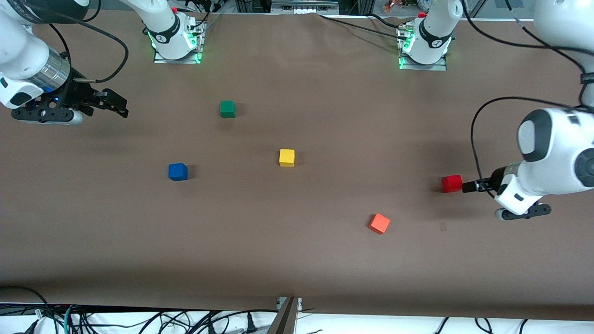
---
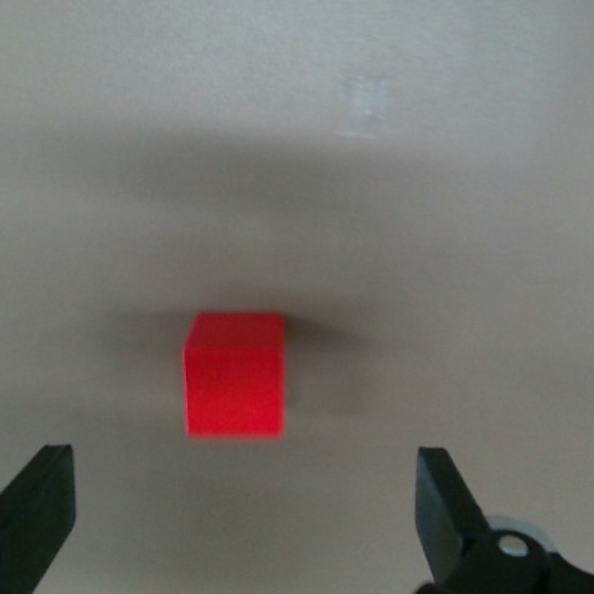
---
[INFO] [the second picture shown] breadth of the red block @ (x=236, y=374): 50mm.
